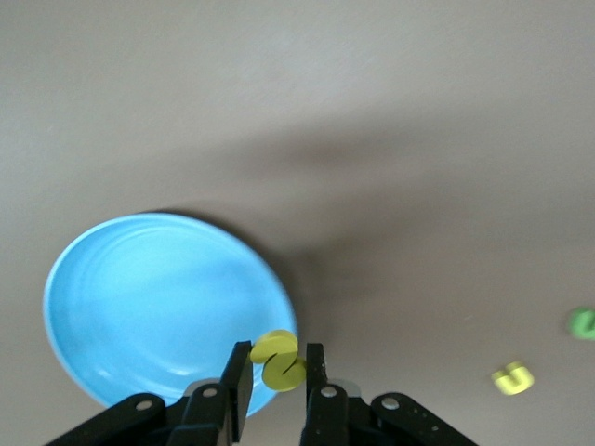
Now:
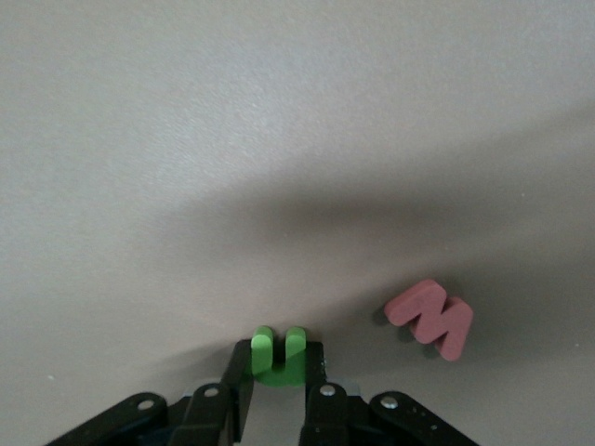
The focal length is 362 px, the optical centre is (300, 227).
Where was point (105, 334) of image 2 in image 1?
[500, 299]
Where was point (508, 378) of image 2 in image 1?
out of view
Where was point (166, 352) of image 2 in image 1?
[530, 312]
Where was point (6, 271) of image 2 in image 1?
[459, 260]
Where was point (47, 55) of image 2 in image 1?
[528, 151]
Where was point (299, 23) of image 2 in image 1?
out of view
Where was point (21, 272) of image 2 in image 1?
[468, 262]
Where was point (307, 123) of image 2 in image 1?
out of view
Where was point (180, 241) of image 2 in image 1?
[562, 256]
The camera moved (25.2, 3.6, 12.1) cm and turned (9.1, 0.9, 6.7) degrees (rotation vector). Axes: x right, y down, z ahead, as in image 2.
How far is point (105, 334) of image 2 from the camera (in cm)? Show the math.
Match in image 1: (500, 299)
Lens distortion: small
With the camera's turn undone = (500, 299) rotated by (-9.1, -0.9, -6.7) degrees = (511, 335)
Disparity in x = 511 − 105 = 406 px
Pixels from centre = 511 − 300 = 211 px
Depth = (focal length × move right − pixels from centre × move ahead) / disparity = (362 × 25.2 − 211 × 12.1) / 406 = (9122.4 − 2553.1) / 406 = 6569.3 / 406 = 16.2 cm
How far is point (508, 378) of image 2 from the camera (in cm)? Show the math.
Match in image 1: out of view, so can't triangulate
Depth by eye ≈ 16.1 cm
